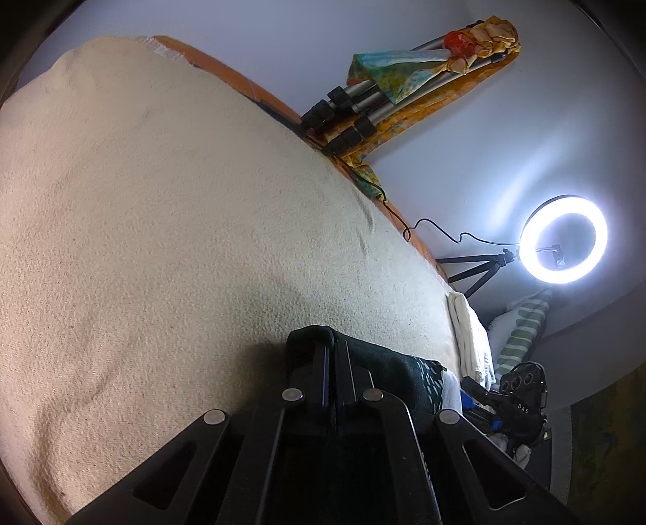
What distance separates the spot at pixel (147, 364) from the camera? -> 2.9 inches
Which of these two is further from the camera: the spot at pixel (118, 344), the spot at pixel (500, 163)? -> the spot at pixel (500, 163)
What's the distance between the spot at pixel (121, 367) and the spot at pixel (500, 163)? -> 21.2 inches
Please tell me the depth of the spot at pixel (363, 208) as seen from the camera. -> 11.5 inches
